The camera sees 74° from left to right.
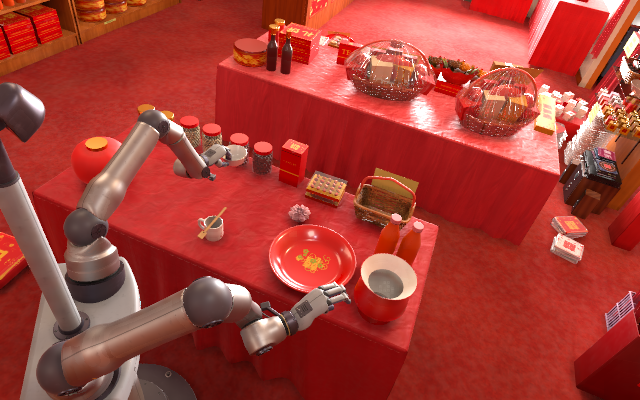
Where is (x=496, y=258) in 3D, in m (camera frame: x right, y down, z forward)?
(1.143, 0.379, 2.736)

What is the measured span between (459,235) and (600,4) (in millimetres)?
4078

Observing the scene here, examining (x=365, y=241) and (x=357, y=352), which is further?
(x=365, y=241)

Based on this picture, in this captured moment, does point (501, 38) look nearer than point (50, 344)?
No

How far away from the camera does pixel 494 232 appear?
283.3 cm

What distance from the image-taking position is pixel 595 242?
299.3 cm

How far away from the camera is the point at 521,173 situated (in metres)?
2.544

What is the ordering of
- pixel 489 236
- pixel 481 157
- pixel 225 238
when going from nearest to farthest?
1. pixel 225 238
2. pixel 481 157
3. pixel 489 236

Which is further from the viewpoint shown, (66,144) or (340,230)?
(66,144)

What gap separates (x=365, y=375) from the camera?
163.2cm

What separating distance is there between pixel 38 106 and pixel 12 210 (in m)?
0.222

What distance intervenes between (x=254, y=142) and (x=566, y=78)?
13.810ft

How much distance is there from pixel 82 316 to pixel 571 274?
2.763 metres

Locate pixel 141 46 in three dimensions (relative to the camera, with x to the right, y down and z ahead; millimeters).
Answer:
(-1787, -1537, 4231)

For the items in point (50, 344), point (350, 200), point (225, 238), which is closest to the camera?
point (50, 344)

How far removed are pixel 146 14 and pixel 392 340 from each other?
474.0 centimetres

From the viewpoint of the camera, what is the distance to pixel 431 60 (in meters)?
3.195

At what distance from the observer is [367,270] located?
4.870ft

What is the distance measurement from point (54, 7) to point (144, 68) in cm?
99.0

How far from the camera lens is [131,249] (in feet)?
5.726

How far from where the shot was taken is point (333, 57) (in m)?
3.237

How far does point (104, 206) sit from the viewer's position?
1196 millimetres

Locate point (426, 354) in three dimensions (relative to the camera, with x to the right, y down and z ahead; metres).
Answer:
(0.544, 0.789, 2.157)
